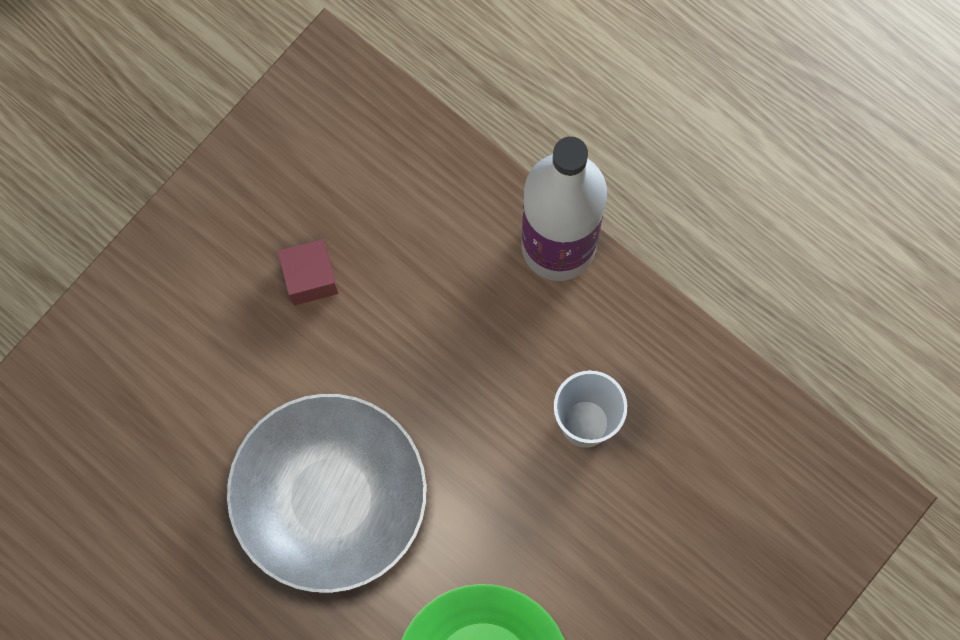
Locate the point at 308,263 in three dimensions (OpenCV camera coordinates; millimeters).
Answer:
(-170, -56, 1781)

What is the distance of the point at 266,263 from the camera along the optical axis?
72.04 inches

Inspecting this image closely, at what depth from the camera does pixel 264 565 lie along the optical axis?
1.717 meters

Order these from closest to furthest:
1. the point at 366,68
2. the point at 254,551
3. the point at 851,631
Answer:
the point at 254,551
the point at 366,68
the point at 851,631

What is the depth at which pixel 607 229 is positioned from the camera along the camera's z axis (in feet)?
8.458

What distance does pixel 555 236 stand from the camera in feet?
5.448

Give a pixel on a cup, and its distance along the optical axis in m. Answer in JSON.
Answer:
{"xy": [590, 408], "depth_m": 1.790}

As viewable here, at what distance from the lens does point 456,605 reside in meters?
1.739

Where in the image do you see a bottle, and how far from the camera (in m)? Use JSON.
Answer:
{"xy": [563, 212], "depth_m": 1.619}

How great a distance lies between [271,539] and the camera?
1751mm

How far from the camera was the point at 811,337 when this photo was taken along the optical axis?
2.541 metres

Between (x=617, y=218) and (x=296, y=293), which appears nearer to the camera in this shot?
(x=296, y=293)

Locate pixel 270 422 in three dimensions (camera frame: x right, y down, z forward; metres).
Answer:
(-0.204, 0.100, 1.752)

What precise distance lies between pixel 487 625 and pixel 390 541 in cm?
12.4

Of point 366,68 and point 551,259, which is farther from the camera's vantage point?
point 366,68

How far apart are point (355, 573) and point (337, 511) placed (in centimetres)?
7.0

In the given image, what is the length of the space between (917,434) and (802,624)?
2.724ft

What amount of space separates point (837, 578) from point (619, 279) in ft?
1.198

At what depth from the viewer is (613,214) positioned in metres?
2.583
